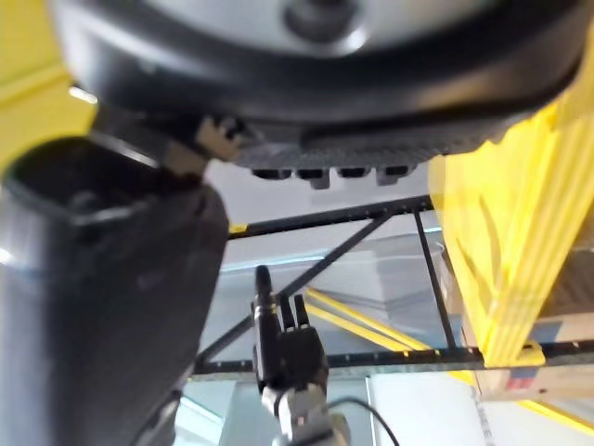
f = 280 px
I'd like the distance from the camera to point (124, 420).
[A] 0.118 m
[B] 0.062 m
B
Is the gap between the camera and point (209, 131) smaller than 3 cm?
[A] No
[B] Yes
A
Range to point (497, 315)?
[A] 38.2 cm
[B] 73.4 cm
A
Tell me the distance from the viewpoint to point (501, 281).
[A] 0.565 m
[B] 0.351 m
B
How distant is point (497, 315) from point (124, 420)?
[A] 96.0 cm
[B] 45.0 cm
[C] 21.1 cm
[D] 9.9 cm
B
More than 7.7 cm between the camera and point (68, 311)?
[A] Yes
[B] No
B
